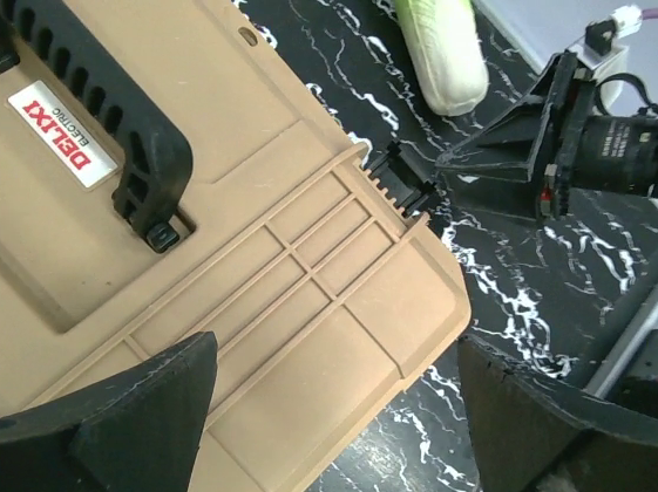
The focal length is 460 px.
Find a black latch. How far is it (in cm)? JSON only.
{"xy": [395, 178], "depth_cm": 34.7}
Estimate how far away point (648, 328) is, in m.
0.549
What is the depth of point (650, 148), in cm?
32.0
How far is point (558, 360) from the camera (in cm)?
51.7
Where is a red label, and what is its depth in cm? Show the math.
Pixel: (59, 131)
Edges: (23, 89), (104, 179)
Size in the image = √((104 - 23)² + (179 - 89)²) = 121 px
Physical size ≈ 6.0 cm
Depth = focal length · physical size / size in the image = 460 · 6.0 / 121 = 22.8 cm
